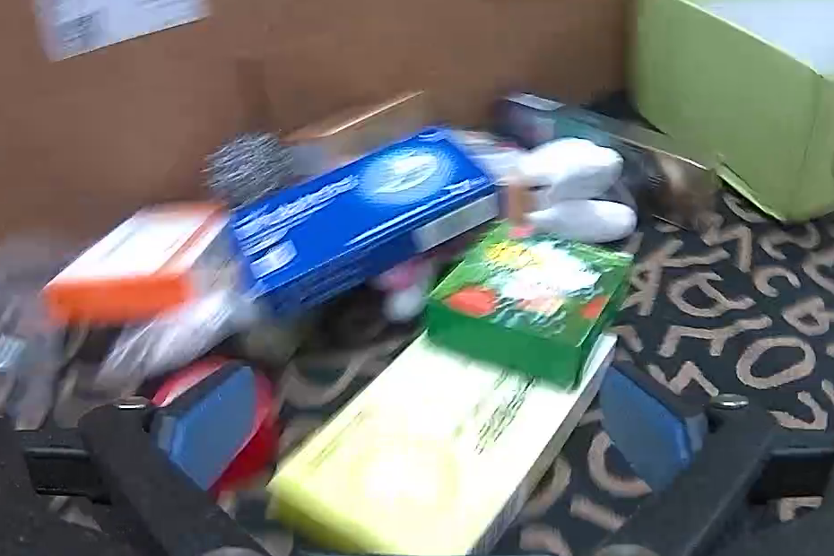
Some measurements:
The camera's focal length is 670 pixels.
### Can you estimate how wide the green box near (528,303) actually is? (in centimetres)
6.1 centimetres

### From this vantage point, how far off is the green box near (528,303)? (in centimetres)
23.1 centimetres

